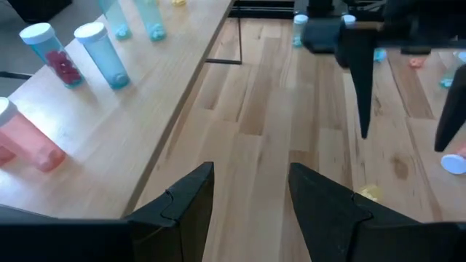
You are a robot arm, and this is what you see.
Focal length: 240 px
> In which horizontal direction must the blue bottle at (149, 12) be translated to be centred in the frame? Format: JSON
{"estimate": "right"}
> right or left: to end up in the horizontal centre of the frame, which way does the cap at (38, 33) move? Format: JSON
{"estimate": "right"}
